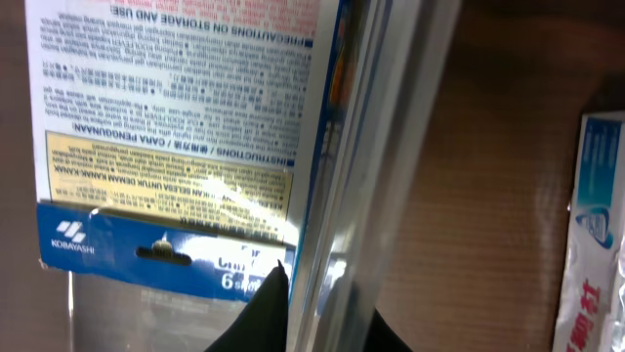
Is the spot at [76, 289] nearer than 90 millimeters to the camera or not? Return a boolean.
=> false
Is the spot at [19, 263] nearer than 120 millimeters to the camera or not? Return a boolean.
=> false
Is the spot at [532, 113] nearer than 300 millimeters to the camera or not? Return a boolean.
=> true
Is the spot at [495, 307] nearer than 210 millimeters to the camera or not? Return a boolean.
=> true
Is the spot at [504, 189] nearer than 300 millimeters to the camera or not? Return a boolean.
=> true
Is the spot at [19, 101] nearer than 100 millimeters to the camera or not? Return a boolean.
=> false
